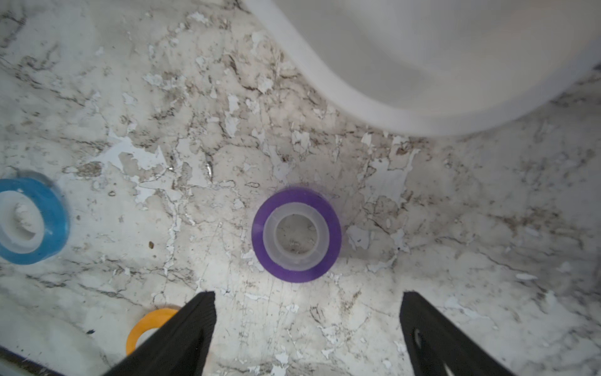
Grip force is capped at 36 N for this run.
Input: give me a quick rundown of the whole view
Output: Looking down at a pale, brown-veined surface with a purple ring-shaped roll near the middle, a blue one at the left edge and an orange one partly hidden at the lower left. A large, smooth white container or dish fills the upper right. Two dark gripper fingers come in from the bottom.
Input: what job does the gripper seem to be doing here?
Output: It looks like it's lining up to pick up the purple tape roll, possibly to put it in the white container.
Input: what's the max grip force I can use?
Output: The grip force is capped at 36 N.
Input: What's the distance from my viewpoint to the point at (197, 358)? Answer in inches. Tell me briefly.
Output: Estimated at 3.3 inches.
Input: Which of the point at (180, 49) and the point at (156, 282) is at the front, depth-wise? Tell me briefly.
Output: It's the point at (180, 49).
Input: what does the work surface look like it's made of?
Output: Marble or a marble-look material
Input: Estimate depth: the purple tape roll @ (297, 235). Answer in inches. Tell me briefly.
Output: I'd say 5.2 inches.
